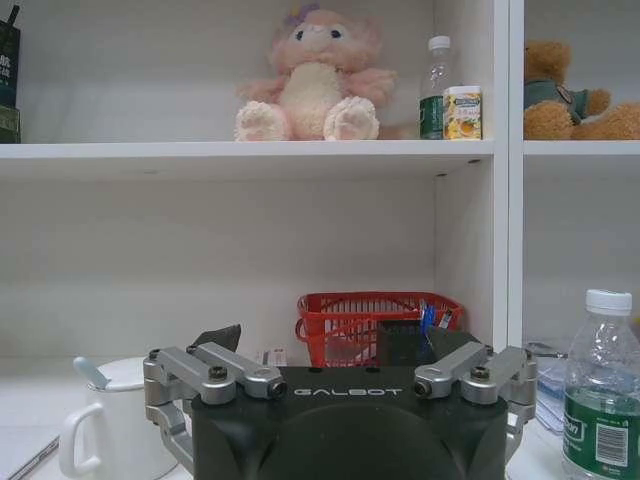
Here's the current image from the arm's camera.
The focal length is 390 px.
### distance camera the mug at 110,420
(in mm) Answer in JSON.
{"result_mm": 351}

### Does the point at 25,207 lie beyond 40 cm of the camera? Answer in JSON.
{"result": true}

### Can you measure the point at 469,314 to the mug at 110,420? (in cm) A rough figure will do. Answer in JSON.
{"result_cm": 48}

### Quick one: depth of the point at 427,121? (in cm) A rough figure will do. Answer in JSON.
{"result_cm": 59}

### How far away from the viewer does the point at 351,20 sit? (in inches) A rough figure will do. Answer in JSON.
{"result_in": 25}

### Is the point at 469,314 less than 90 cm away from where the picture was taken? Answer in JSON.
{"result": true}

